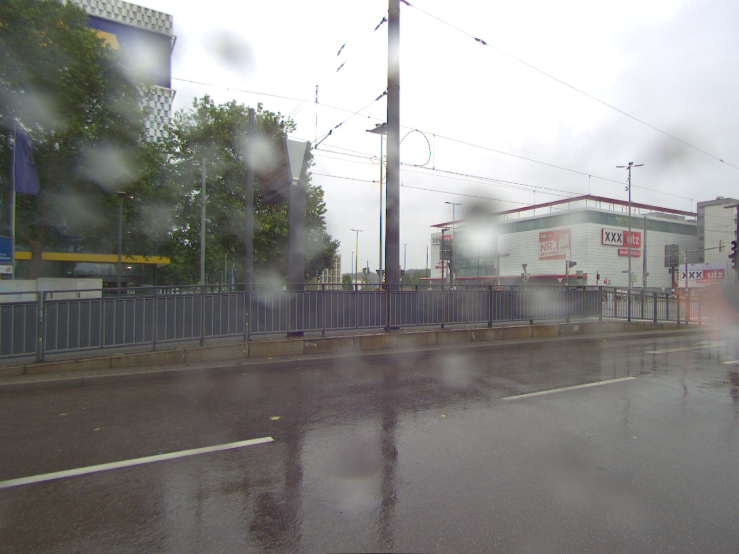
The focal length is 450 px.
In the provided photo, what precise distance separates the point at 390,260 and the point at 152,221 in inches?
1038

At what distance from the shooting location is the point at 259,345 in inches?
308

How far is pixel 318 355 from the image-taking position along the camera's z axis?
26.0ft

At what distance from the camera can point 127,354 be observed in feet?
22.4

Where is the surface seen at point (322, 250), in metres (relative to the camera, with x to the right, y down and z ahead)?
(-5.83, -3.18, 56.99)

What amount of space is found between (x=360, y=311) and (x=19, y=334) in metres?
5.25

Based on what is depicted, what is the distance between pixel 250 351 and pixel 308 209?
107 feet

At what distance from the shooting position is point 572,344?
1048 cm

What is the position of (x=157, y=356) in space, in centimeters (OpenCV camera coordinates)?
(-320, 116, 694)

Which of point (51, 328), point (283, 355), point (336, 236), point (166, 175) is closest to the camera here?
point (51, 328)

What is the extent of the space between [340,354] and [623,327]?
30.6 feet

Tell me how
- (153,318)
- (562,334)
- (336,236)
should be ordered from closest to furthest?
1. (153,318)
2. (562,334)
3. (336,236)

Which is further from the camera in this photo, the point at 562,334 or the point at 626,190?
the point at 626,190

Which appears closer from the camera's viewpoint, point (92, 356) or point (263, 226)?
point (92, 356)

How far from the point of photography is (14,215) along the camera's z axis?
30.6 meters

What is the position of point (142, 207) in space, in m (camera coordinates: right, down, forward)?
(-14.77, -4.33, 29.97)

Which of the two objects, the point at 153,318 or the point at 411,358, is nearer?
the point at 153,318

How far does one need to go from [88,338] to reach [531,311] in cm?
947

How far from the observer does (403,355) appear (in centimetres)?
863

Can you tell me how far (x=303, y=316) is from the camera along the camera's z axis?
8365mm

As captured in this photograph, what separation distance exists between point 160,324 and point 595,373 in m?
11.1

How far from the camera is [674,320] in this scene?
14.8m

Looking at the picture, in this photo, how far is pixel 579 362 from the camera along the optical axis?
1226 cm
